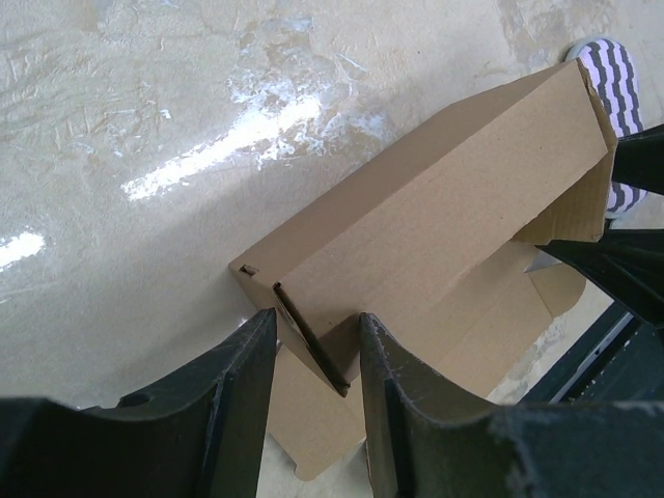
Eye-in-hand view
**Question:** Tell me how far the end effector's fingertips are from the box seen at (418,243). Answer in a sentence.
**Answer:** The distance separating the box seen at (418,243) from the fingertips is 4.9 cm.

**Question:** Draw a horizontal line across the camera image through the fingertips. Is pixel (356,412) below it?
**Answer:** Yep.

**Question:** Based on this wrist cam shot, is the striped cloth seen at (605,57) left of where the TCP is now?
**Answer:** nope

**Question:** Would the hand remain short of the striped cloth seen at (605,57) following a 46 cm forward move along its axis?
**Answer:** nope

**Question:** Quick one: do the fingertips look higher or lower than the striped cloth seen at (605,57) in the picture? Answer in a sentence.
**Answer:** The fingertips are lower in the picture.

